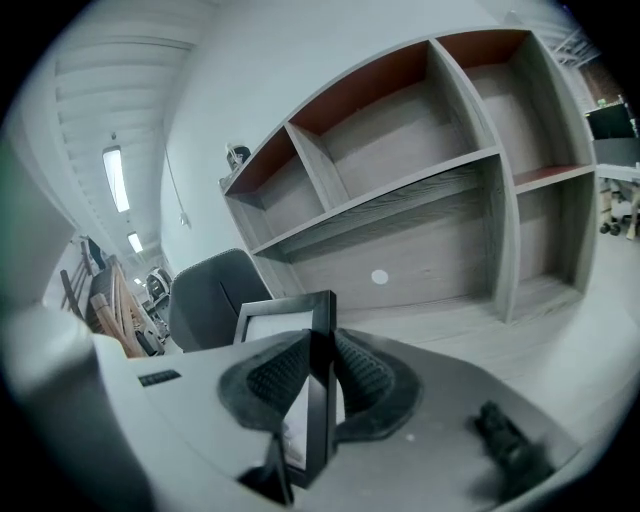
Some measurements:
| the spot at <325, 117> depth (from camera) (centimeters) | 26.3 |
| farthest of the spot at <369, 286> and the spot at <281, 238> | spot at <369, 286> |
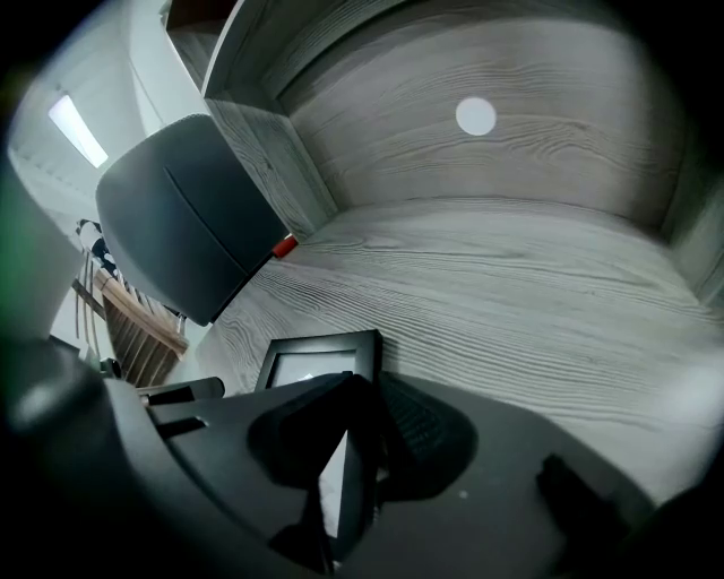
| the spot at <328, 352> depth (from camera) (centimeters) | 13.4 |
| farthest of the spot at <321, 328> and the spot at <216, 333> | spot at <216, 333> |
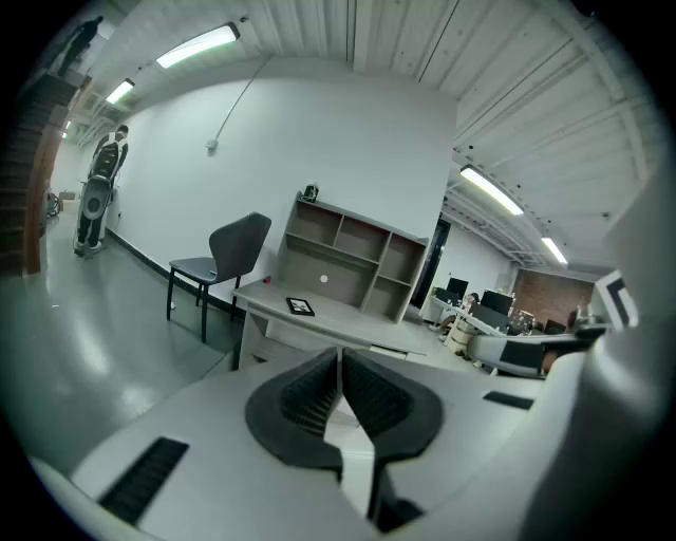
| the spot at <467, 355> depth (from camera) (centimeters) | 251.1 |
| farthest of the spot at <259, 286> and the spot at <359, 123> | spot at <359, 123> |
